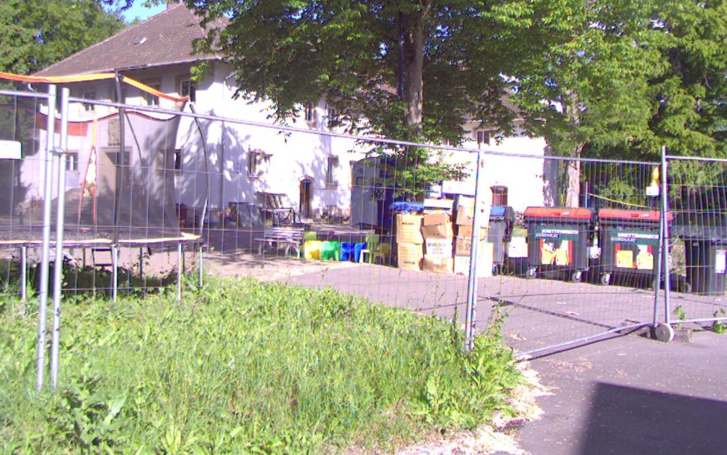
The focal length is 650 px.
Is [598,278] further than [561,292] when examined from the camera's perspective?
Yes

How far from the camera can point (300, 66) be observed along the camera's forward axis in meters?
16.0

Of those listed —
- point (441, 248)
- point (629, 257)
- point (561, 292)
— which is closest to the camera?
point (561, 292)

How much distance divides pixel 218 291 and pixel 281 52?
831 centimetres

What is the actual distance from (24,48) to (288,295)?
3823 centimetres

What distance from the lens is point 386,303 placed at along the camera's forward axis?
8.40 m

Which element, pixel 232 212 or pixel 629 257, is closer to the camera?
pixel 629 257

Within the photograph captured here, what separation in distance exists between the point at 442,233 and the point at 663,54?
155 feet

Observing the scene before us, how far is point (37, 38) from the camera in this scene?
37.3 metres

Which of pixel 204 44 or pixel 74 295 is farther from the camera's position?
pixel 204 44

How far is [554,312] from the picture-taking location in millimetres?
9140

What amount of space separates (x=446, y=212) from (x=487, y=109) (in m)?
5.18

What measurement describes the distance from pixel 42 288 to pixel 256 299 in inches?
105

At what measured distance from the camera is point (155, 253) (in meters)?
16.0

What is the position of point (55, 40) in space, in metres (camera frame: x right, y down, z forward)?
(-19.49, -11.36, 38.59)

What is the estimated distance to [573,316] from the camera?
880 cm

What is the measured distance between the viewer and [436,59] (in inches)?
741

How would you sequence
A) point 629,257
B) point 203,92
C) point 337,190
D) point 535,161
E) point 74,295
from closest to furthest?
point 74,295 → point 629,257 → point 203,92 → point 337,190 → point 535,161

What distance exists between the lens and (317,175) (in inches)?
1523

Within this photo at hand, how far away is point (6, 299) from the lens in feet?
20.8

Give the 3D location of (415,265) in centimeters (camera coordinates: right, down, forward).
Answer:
(104, 75, 1395)

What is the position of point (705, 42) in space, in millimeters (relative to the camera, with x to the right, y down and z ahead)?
(22012, -11645, 45562)

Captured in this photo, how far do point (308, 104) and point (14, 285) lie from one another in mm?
31655
